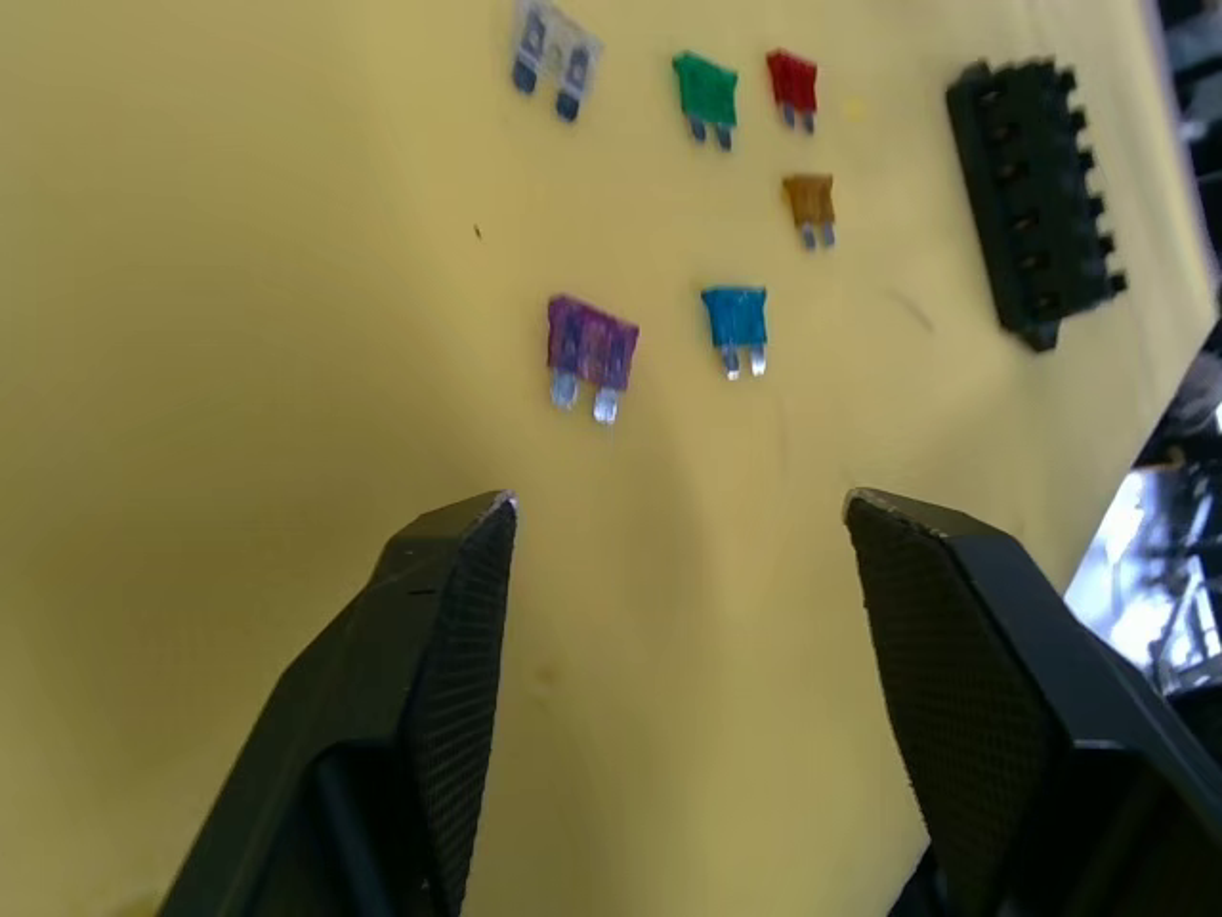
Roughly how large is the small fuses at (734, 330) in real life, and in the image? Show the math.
Real span ≈ 2.1 cm
Edges: (734, 287), (734, 379)
Apparent span = 379 - 287 = 92 px
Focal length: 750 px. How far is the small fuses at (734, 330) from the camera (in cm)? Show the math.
Depth = focal length × real span / apparent span = 750 × 2.1 / 92 = 17.1 cm
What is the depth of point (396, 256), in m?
0.12
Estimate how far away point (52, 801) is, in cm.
7.7
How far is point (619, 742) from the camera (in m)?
0.12
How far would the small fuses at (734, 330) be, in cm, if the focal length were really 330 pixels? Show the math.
Depth = focal length × real span / apparent span = 330 × 2.1 / 92 = 7.5 cm
